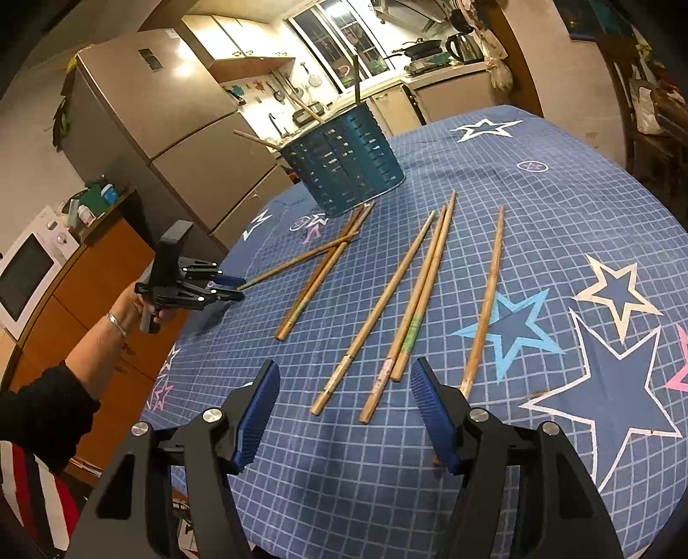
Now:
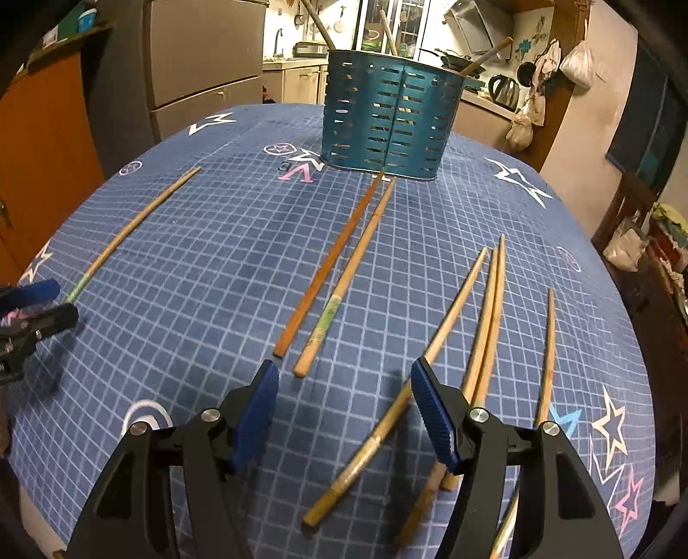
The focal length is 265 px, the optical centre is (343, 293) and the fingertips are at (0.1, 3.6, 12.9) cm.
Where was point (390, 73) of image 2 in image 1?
[317, 140]
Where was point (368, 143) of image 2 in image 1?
[340, 190]
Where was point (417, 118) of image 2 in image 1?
[354, 154]
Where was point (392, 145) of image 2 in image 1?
[354, 180]
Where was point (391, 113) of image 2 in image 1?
[338, 162]
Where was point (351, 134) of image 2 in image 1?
[327, 191]
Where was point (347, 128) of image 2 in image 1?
[322, 189]
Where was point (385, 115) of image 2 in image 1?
[336, 166]
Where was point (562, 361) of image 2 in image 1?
[516, 257]
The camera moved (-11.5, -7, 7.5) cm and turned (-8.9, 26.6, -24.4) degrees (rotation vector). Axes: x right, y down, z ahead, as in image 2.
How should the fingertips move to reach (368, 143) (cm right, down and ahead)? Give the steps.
Match in image 1: (340, 190)
Lens distortion: large, but it mostly cancels out here
Without the rotation = (340, 190) rotated by (8.9, -26.6, 24.4) degrees = (268, 110)
Disparity in x = 268 - 368 = -100 px
Pixels from centre = 268 - 343 = -75 px
Depth = (focal length × move right - pixels from centre × move ahead) / disparity = (265 × (-11.5) - (-75) × 7.5) / (-100) = (-3047.5 - (-562.5)) / (-100) = -2485 / (-100) = 24.9 cm
Right of the camera ≈ 2.7 cm
Down from the camera ≈ -15.9 cm
From the fingertips = (right, down, depth) - fingertips = (2.7, -15.9, 24.9) - (0.1, 3.6, 12.9) = (2.6, -19.5, 12.0) cm
Between the fingers? no
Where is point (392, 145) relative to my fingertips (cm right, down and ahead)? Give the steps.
Match in image 1: (354, 180)
Lens distortion: large, but it mostly cancels out here
Without the rotation = (354, 180) rotated by (8.9, -26.6, 24.4) degrees = (288, 110)
Disparity in x = 288 - 392 = -104 px
Pixels from centre = 288 - 343 = -55 px
Depth = (focal length × move right - pixels from centre × move ahead) / disparity = (265 × (-11.5) - (-55) × 7.5) / (-104) = (-3047.5 - (-412.5)) / (-104) = -2635 / (-104) = 25.3 cm
Right of the camera ≈ 5.4 cm
Down from the camera ≈ -16.1 cm
From the fingertips = (right, down, depth) - fingertips = (5.4, -16.1, 25.3) - (0.1, 3.6, 12.9) = (5.3, -19.7, 12.4) cm
Between the fingers? no
